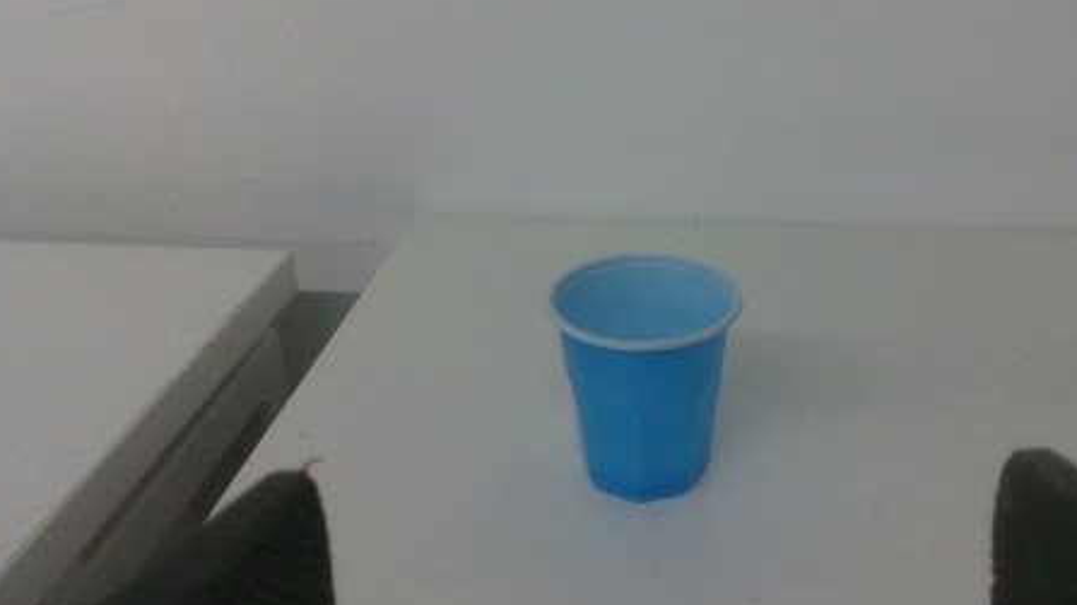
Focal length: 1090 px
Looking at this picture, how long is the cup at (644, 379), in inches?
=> 3.6 in
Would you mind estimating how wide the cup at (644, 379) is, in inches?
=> 2.2 in
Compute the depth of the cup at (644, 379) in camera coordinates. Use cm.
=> 37.2 cm
